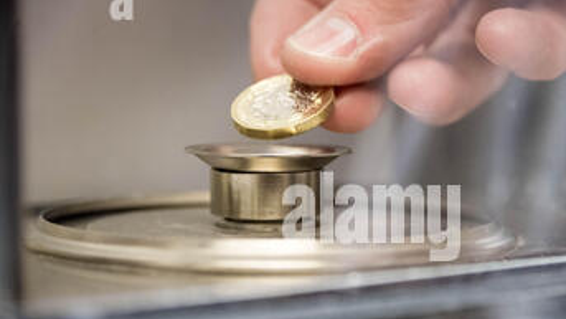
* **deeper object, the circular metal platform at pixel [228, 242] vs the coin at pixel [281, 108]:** coin
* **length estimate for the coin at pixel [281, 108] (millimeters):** 24
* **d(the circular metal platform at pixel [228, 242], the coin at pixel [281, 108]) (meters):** 0.066
